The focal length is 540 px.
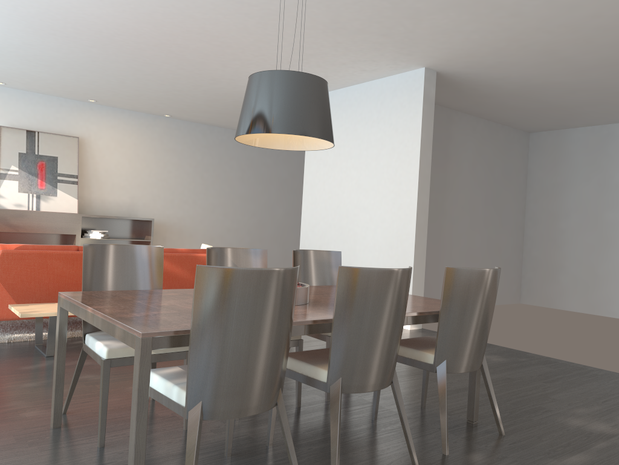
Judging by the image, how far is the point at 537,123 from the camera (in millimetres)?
9057

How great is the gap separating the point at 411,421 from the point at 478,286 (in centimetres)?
97

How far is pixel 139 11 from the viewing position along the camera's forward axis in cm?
523

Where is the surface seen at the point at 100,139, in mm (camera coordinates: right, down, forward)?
(-3768, -1590, 9671)

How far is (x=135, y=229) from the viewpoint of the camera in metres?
9.96

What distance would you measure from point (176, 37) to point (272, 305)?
4.72m

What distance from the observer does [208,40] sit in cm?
593

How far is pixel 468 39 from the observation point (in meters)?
5.46

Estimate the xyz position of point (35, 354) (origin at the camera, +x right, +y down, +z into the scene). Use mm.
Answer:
(-2190, 1010, 4282)

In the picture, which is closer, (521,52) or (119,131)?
(521,52)

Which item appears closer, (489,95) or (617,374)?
(617,374)

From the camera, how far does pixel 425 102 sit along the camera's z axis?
645 cm

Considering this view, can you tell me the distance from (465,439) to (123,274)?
2.20 metres

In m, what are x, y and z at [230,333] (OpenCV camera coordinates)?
(-0.29, 0.39, 1.97)

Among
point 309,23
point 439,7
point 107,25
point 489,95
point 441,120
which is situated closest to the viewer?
point 439,7

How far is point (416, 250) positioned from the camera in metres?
6.44

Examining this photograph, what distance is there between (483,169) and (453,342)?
6.69 meters

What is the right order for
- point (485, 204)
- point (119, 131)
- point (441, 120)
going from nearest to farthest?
point (441, 120), point (485, 204), point (119, 131)

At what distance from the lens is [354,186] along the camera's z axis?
729 centimetres

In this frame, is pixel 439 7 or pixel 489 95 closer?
pixel 439 7

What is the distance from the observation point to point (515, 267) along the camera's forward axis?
9.76 m

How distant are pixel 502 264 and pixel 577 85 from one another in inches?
144

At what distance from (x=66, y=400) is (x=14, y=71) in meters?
6.35
